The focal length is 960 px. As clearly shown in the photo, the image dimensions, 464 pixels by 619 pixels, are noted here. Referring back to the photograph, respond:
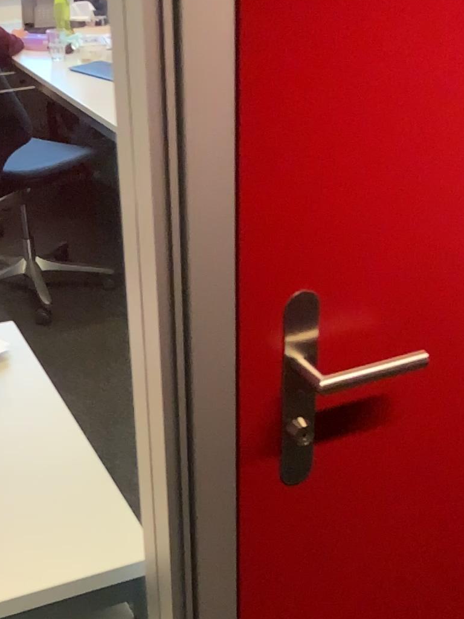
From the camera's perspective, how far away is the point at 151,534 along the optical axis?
105 cm

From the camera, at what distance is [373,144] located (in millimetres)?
949

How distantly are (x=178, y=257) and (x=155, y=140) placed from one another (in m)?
0.11

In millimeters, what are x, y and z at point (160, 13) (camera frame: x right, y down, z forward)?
(-59, -241, 806)

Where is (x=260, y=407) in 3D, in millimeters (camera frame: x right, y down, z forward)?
(30, 104, 1011)

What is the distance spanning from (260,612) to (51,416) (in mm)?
570

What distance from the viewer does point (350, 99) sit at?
36.2 inches

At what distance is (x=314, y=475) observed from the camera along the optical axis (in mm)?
1084

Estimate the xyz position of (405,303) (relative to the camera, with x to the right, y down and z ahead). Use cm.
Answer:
(18, -1, 104)

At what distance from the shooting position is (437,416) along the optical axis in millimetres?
1132

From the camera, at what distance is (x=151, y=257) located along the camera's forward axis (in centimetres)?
90

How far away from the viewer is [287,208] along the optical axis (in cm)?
93

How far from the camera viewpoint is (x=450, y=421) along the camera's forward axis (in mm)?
1146

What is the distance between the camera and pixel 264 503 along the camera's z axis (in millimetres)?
1070
